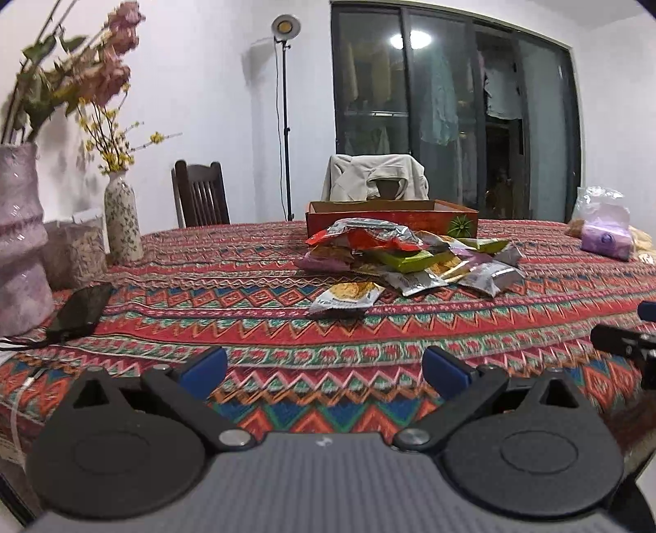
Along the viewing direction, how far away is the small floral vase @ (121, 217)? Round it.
about 0.49 metres
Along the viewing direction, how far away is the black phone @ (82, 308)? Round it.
about 0.29 metres
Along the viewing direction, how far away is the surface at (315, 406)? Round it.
about 0.18 metres
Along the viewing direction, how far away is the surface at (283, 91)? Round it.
about 1.67 metres
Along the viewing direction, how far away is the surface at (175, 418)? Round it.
about 0.07 metres
